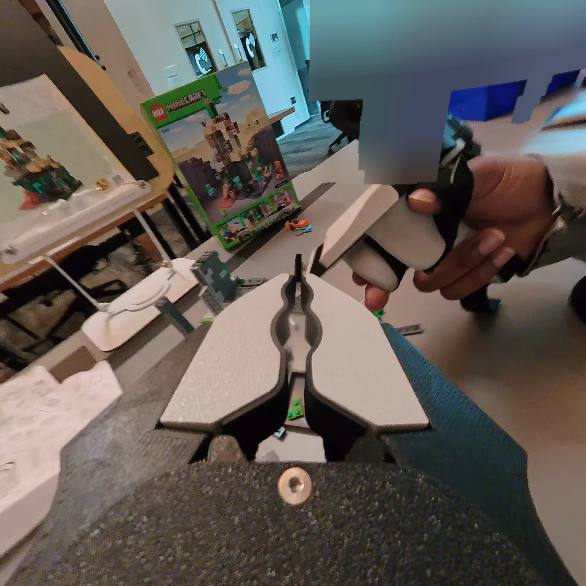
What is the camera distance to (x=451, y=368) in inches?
8.97

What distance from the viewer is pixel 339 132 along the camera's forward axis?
434.5 cm

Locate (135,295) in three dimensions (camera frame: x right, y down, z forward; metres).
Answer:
(-0.299, 0.004, 0.529)

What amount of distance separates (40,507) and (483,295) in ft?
1.363

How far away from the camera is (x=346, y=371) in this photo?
0.250 ft

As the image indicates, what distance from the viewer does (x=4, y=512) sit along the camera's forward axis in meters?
0.231

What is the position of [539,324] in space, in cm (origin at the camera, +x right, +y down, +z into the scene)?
(21.4, 2.7, 23.1)

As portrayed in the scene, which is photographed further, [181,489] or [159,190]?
[159,190]

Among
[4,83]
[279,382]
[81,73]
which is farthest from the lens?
[81,73]

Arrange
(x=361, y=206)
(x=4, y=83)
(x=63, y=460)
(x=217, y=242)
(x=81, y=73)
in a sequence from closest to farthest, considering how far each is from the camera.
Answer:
(x=361, y=206) → (x=63, y=460) → (x=4, y=83) → (x=81, y=73) → (x=217, y=242)

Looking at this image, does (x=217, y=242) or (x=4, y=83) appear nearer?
(x=4, y=83)

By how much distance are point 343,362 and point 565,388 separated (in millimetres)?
216

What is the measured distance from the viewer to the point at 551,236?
17.8 cm

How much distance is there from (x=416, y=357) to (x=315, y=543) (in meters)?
0.055

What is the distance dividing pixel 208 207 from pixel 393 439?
1.752 ft

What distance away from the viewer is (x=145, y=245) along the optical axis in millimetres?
2583

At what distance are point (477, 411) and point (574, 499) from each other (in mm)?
165

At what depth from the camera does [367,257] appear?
18.0 cm

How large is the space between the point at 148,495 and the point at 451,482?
0.185 feet

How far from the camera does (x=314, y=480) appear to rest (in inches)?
1.95

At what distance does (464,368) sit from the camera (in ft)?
0.737

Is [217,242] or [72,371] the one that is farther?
[217,242]

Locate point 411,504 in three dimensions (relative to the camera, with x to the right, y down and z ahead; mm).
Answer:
(20, 36, 46)
